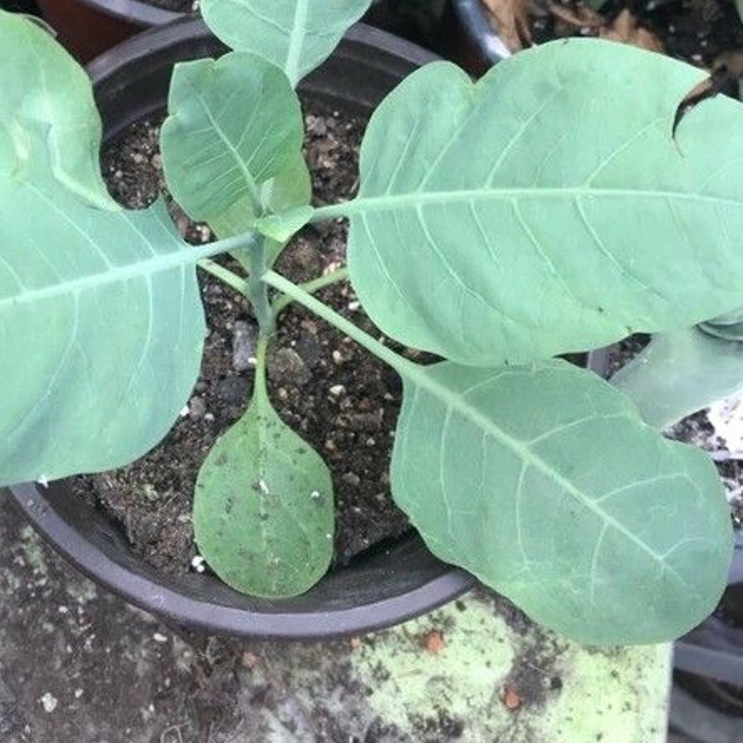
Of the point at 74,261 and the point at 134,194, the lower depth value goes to the point at 74,261.
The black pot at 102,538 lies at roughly 48.3 cm from the camera.
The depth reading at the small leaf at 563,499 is 44.6 cm.
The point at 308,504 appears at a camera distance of 47.5 cm.
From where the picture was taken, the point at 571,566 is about 44.3 cm away.
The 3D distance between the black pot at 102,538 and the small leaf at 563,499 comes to 11.7 cm.
